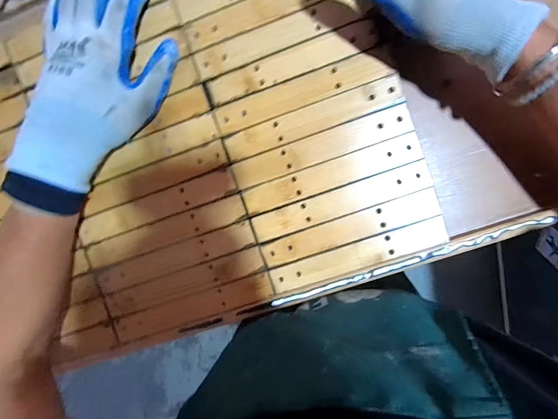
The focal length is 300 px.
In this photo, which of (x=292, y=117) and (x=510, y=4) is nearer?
(x=510, y=4)

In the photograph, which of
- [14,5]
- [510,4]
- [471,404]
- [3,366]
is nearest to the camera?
[471,404]

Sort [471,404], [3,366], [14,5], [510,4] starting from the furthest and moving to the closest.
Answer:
[14,5] → [3,366] → [510,4] → [471,404]

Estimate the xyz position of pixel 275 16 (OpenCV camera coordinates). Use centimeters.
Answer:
(-0.3, -18.7, 28.7)

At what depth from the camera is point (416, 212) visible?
291 mm

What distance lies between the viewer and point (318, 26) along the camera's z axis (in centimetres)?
28.4

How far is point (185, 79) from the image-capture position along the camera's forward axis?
29.6 cm

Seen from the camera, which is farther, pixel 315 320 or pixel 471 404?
pixel 315 320

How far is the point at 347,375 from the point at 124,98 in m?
0.289

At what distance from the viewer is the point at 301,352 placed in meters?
0.239

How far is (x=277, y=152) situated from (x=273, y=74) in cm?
7.6

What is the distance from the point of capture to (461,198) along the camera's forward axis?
304mm

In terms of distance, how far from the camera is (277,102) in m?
0.293

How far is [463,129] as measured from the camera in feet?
0.963

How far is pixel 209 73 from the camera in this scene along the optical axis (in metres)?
0.296

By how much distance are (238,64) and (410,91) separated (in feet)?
0.560

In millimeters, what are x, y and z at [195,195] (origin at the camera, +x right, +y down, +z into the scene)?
(-87, -14, 308)

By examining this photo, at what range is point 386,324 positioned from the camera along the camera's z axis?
24.4cm

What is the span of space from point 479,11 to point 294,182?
19.4 cm

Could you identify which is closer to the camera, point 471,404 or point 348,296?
point 471,404

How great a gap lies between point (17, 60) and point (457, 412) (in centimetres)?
48.4

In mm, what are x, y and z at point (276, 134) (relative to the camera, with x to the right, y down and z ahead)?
(-2, -75, 297)
